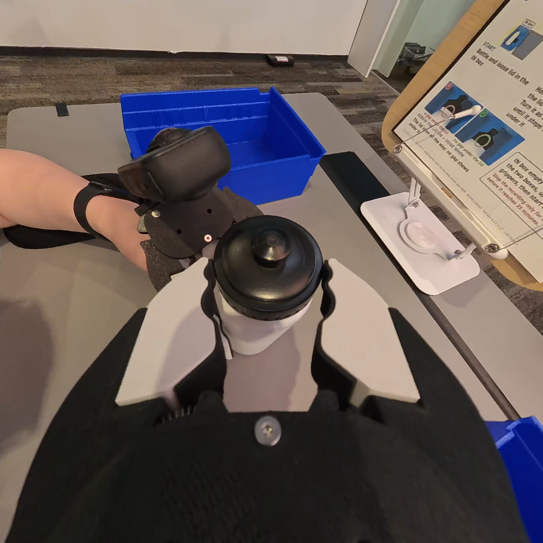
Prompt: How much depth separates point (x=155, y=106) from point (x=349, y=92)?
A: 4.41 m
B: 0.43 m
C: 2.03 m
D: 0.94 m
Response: C

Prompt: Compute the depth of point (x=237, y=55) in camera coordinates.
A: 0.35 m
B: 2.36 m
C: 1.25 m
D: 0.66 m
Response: B

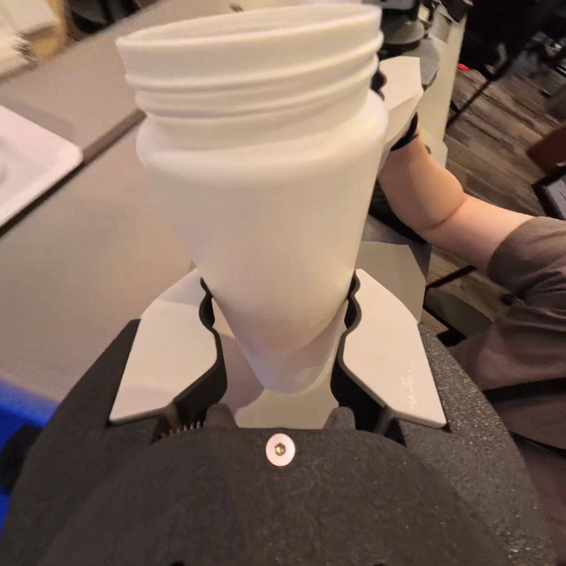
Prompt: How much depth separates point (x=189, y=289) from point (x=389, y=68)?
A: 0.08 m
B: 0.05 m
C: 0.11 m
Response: B

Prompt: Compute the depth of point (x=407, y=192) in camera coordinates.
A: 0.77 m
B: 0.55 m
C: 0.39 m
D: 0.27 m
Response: C

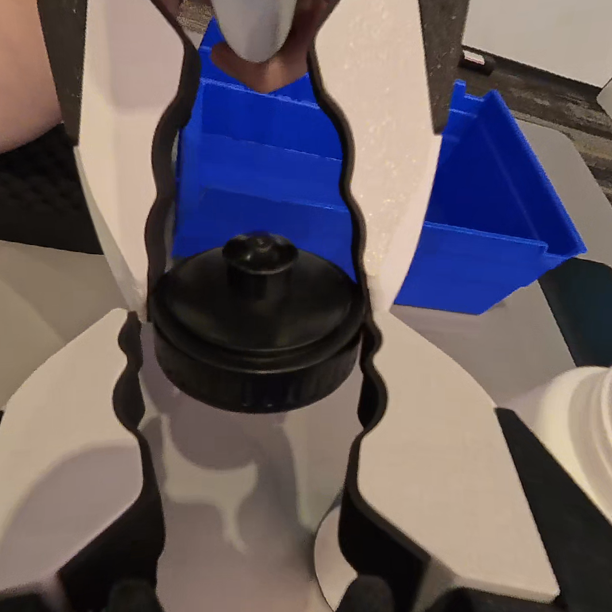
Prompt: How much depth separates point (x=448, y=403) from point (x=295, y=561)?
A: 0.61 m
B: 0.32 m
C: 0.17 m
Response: C

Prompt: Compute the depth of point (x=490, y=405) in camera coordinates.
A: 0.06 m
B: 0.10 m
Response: B

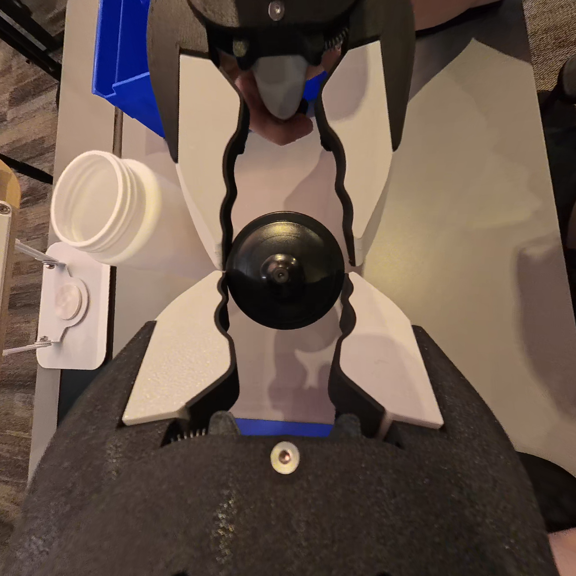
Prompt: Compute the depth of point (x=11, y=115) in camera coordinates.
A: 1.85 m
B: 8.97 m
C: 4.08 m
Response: A

